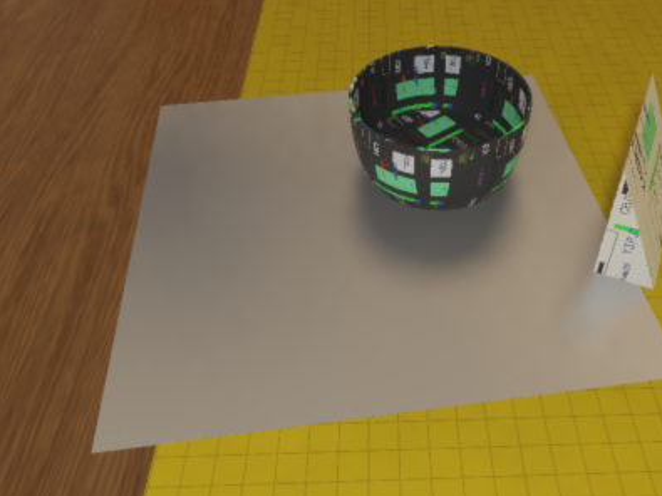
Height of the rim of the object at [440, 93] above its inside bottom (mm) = 66
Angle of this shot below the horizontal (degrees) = 47
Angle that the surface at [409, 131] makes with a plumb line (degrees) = 90
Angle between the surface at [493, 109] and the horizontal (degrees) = 79
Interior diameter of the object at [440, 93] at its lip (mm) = 149
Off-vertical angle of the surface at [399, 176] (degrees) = 6
